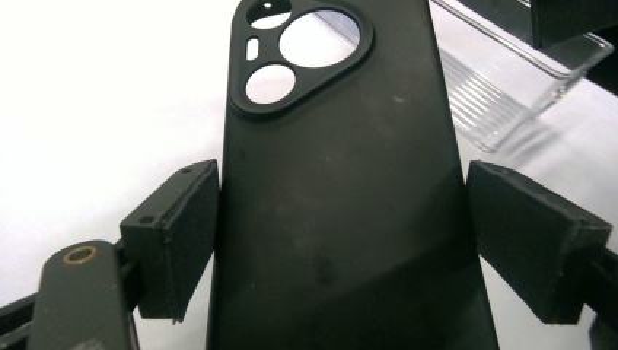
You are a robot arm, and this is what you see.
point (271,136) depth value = 10.1 cm
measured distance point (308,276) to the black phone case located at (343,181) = 2.9 cm
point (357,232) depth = 8.9 cm
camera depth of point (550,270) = 6.4 cm
